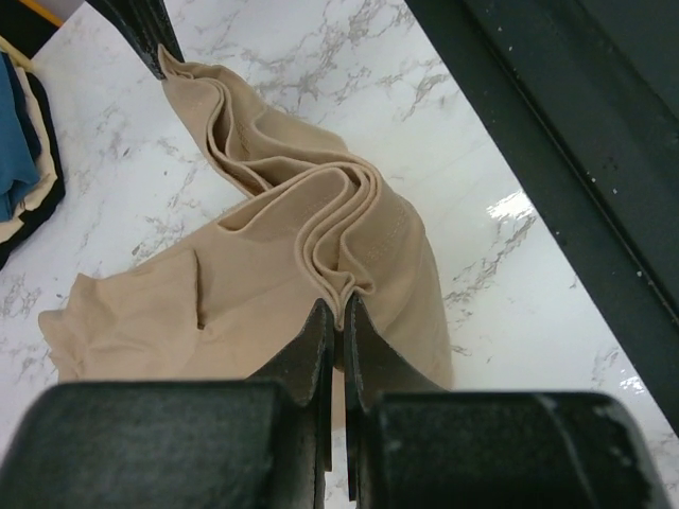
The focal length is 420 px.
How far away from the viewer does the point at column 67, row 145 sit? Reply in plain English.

That's 567 mm.

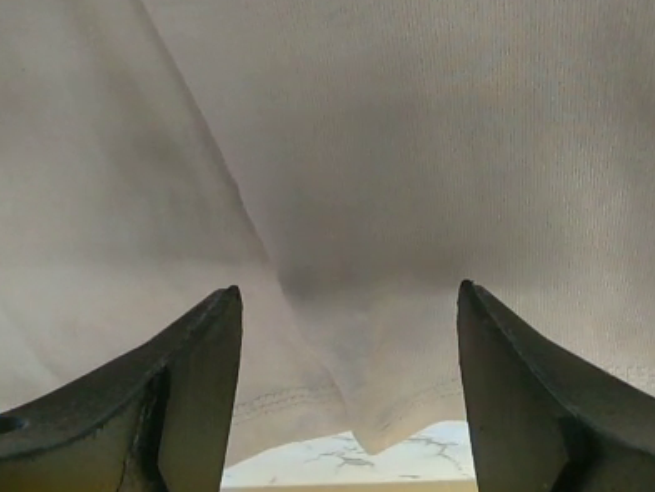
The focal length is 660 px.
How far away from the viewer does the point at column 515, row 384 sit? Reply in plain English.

That's 96 mm.

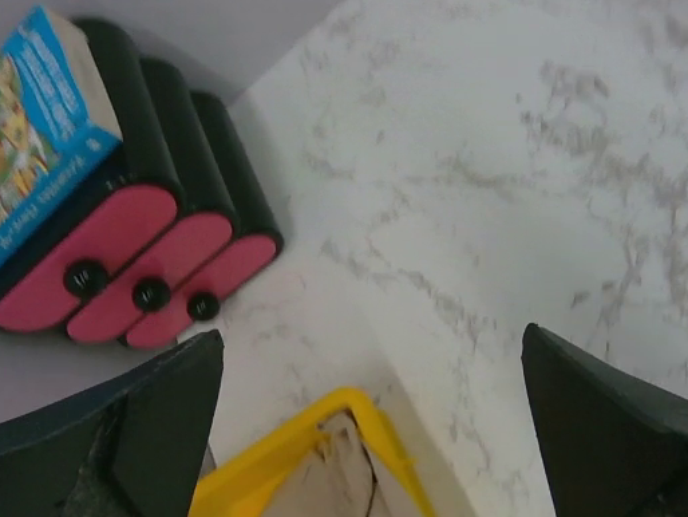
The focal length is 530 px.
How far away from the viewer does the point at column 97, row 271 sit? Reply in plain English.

That's 394 mm.

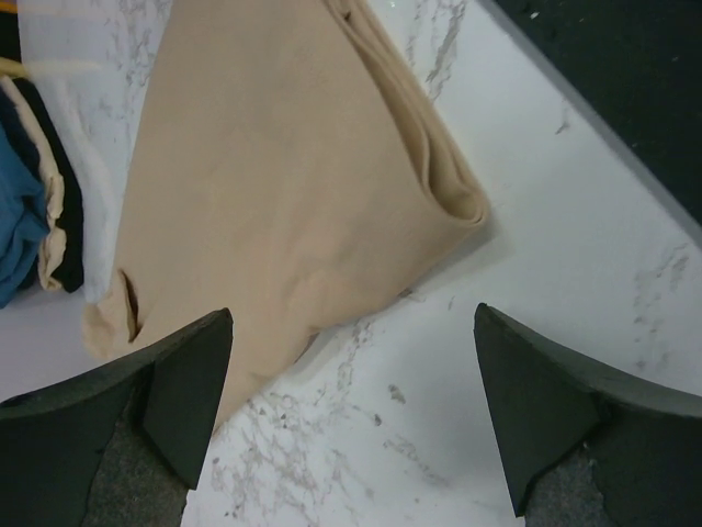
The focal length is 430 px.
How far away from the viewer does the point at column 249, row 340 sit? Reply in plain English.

That's 296 mm.

